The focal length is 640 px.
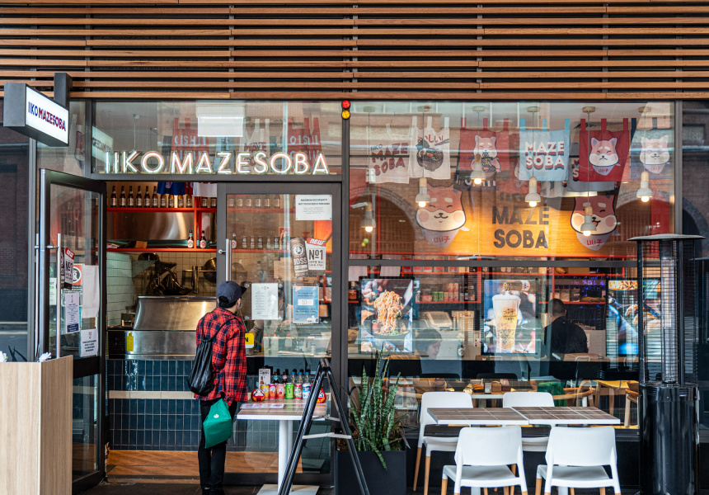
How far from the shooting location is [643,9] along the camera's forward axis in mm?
5715

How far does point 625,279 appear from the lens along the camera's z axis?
5809mm

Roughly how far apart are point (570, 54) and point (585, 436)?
11.0 ft

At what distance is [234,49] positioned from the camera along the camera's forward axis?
19.4 ft

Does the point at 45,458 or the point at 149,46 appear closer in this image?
the point at 45,458

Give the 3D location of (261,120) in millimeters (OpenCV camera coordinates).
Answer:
(-849, -1159, 5863)

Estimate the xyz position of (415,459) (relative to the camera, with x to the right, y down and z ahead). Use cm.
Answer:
(53, 184, 558)

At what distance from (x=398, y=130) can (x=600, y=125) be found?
184 centimetres

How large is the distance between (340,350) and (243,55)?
9.23 ft

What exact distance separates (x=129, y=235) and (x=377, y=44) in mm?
5019

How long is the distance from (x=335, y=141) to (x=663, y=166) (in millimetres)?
2972

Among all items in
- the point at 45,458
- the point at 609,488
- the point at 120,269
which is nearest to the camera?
the point at 45,458

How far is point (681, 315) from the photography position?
493cm

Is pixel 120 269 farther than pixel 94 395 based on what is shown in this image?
Yes

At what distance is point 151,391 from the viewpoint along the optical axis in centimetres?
683

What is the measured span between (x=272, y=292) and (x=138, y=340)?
8.03 ft

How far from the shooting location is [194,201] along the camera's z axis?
29.1 feet

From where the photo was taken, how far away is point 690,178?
5.78 meters

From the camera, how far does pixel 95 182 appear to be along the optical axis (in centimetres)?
583

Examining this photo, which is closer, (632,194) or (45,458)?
(45,458)

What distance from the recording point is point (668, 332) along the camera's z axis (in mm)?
4953

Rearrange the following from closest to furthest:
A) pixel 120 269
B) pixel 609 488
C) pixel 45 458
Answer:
pixel 45 458 → pixel 609 488 → pixel 120 269

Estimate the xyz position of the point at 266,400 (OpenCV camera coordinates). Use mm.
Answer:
(-753, 1311, 5488)
